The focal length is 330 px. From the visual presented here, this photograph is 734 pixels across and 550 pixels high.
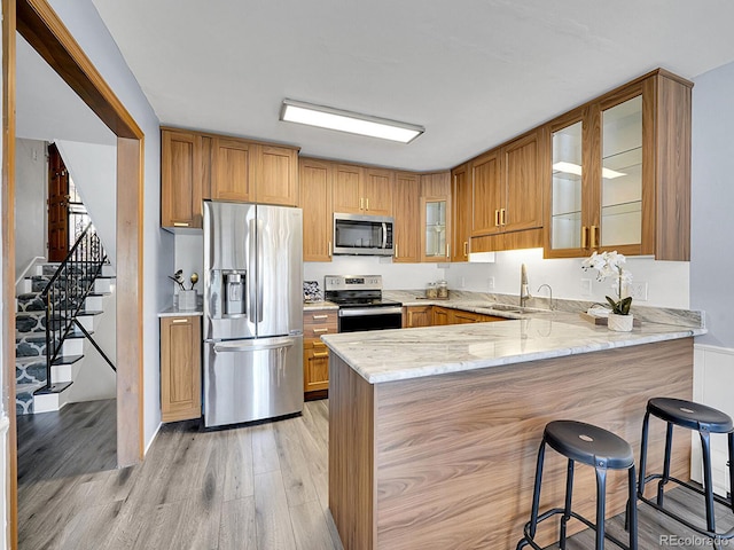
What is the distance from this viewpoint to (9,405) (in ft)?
3.21

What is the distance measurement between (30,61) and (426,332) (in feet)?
8.02

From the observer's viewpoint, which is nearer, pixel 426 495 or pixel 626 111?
pixel 426 495

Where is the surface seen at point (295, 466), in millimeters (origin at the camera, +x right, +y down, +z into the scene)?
(-476, 1276, 2213)

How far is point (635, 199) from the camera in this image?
2146 millimetres

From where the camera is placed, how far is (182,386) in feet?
9.07

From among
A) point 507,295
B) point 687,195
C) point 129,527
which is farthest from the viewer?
point 507,295

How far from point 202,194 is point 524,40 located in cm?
263

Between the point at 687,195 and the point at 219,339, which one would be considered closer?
the point at 687,195

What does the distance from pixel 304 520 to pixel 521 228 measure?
2.71 meters

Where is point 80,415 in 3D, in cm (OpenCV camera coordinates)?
(-255, 125, 297)

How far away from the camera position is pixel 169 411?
2.74m

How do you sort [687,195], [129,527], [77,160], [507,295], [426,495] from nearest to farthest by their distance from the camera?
[426,495]
[129,527]
[687,195]
[77,160]
[507,295]

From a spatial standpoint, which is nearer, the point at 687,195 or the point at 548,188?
the point at 687,195

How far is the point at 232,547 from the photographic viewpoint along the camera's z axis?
1.56m

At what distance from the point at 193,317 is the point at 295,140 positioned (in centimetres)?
184

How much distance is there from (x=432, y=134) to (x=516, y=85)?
2.95ft

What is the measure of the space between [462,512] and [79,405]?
12.0 feet

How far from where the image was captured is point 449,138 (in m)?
3.07

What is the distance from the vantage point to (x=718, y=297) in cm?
200

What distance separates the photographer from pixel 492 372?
1.45 m

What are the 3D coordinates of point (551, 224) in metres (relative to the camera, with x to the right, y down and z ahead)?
(1.50, -0.42, 2.71)

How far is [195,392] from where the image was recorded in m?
2.81
